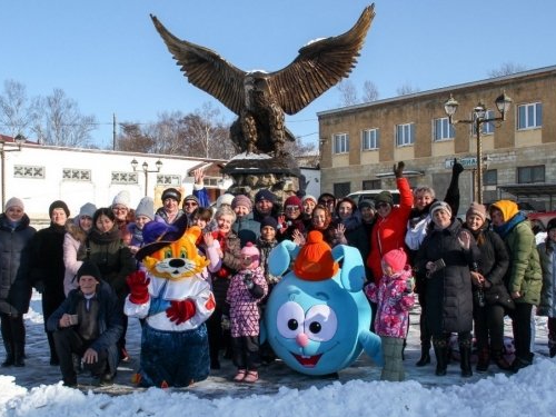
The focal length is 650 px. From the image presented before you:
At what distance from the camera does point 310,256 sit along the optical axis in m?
5.73

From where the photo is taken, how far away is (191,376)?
18.6ft

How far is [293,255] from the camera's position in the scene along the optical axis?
6032mm

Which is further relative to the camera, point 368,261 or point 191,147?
point 191,147

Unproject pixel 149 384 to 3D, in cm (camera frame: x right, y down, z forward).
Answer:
(-112, 153, 566)

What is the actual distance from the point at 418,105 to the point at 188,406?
32.4 m

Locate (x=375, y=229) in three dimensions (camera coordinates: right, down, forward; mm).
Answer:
(988, 215, 6567)

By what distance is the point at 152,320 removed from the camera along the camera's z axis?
18.5 feet

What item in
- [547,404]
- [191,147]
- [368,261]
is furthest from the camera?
[191,147]

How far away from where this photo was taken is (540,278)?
6219 mm

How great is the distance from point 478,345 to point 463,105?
28.6 meters

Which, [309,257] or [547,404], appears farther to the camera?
[309,257]

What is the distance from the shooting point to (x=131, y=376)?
613 cm

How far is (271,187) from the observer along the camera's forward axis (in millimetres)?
8847

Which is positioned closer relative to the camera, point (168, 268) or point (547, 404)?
point (547, 404)

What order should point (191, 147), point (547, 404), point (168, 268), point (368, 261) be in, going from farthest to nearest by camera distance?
1. point (191, 147)
2. point (368, 261)
3. point (168, 268)
4. point (547, 404)

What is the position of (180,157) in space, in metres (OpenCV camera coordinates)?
(-5.50, -2.89, 36.93)

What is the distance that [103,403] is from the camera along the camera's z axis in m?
4.91

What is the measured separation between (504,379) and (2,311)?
4.81 metres

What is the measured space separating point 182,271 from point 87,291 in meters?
0.96

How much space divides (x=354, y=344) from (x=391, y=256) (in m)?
0.84

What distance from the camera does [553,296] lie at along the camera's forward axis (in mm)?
6333

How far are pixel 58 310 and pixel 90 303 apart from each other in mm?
292
